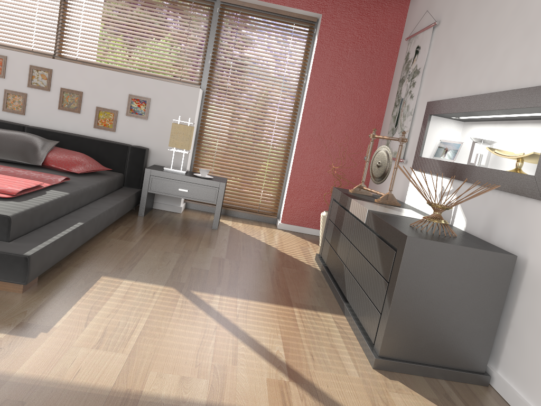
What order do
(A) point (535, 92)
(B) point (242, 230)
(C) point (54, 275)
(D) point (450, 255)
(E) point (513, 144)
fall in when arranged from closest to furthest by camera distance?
(D) point (450, 255) < (A) point (535, 92) < (C) point (54, 275) < (E) point (513, 144) < (B) point (242, 230)

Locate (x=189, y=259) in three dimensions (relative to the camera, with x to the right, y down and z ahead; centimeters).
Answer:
(-54, 38, 313)

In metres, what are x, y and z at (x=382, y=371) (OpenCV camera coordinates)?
(0.49, 0.74, 2.05)

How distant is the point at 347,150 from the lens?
15.2 ft

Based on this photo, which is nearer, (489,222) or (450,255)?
(450,255)

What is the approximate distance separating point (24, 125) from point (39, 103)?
275 mm

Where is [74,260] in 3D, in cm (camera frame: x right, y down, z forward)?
(-112, 33, 268)

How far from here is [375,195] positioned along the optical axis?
11.8 feet

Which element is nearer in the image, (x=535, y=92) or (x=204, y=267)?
(x=535, y=92)

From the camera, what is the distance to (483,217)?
8.13ft

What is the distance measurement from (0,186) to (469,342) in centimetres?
251

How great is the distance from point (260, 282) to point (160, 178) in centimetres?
158

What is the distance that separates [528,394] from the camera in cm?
190

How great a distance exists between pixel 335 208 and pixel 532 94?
5.10 feet

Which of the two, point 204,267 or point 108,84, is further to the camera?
point 108,84

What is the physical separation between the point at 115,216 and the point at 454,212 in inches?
92.9

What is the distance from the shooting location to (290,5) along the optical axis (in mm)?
4395

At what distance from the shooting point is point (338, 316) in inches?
103

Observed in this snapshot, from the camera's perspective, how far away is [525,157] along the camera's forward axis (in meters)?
2.32

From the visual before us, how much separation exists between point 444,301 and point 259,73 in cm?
324

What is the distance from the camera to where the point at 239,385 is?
172cm

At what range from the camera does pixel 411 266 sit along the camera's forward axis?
6.61 ft

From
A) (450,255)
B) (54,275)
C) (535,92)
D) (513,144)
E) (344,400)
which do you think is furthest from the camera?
(513,144)
